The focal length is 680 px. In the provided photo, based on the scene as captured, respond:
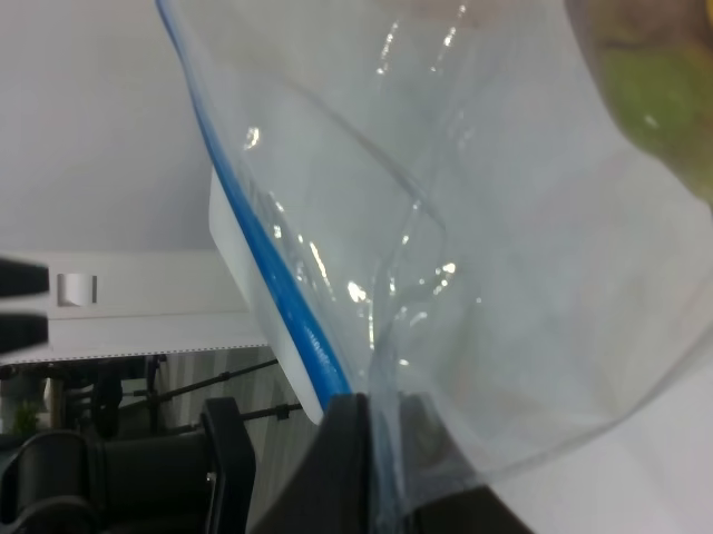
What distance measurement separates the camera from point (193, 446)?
1.755 feet

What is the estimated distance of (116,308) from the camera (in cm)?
128.7

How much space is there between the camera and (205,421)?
0.545 m

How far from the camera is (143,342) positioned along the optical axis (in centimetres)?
131.8

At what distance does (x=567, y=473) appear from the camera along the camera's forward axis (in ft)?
0.883

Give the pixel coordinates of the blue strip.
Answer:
(280, 302)

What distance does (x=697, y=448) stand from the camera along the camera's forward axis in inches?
8.82
